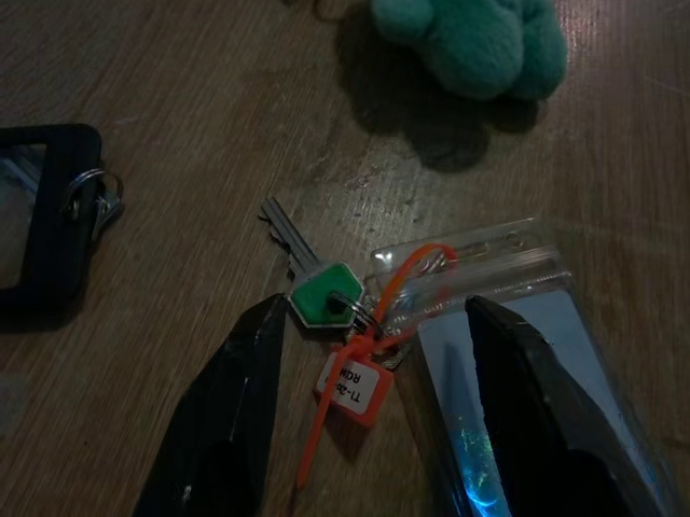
### How far from the point at column 607, row 157 is the point at column 377, row 25? Give it in mm.
102 millimeters

### I'm wondering how far the orange tag at column 354, row 390 is from the point at column 592, row 327. Give it in mm.
Looks like 82 millimeters.

### Locate a green-headed key with one point.
column 313, row 281

